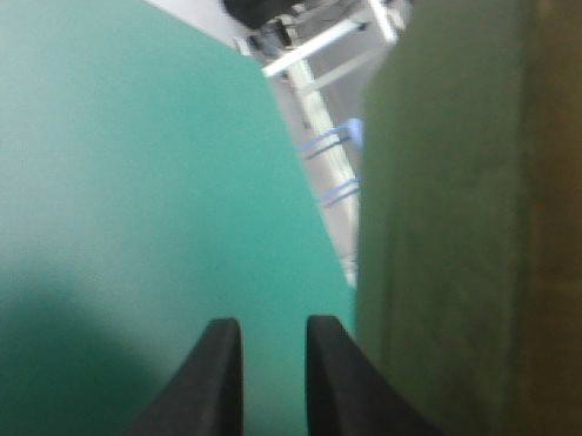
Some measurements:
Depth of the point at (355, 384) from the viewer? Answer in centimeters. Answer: 8.9
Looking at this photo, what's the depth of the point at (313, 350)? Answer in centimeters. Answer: 10.3
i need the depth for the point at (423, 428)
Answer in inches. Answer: 3.1
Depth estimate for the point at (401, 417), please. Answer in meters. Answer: 0.080
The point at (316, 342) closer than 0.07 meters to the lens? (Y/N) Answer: N
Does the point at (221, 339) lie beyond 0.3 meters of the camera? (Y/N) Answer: N
